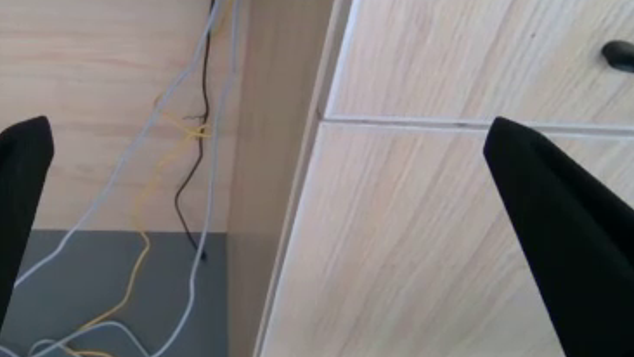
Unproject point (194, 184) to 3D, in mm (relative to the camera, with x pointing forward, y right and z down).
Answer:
(1160, -250, 15)

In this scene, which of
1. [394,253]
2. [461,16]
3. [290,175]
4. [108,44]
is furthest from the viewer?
[108,44]

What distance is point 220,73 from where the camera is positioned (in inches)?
37.78

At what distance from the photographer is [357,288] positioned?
21.28 inches

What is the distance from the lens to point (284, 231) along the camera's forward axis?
464 millimetres

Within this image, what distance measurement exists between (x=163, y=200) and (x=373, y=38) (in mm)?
942

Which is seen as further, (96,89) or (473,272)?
(96,89)

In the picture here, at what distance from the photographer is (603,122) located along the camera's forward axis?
0.405 meters

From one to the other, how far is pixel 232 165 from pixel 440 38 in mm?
823

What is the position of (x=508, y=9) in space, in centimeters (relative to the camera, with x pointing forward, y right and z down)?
(32.8, 10.2, -9.1)

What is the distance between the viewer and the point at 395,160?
0.410 meters

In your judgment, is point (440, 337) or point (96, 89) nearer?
point (440, 337)

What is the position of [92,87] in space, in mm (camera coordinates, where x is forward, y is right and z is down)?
(957, -389, -157)

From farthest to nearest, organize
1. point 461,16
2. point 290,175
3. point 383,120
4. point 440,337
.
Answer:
point 440,337 → point 290,175 → point 383,120 → point 461,16

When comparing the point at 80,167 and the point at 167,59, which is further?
the point at 80,167

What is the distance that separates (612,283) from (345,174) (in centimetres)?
32.1

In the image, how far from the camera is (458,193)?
0.446m

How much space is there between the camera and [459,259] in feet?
1.693

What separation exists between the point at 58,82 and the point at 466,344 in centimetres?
75.1

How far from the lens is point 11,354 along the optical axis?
1055mm

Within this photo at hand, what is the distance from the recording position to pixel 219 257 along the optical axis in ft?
4.112

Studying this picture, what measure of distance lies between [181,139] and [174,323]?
37.6 centimetres

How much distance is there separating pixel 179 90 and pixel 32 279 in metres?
0.538
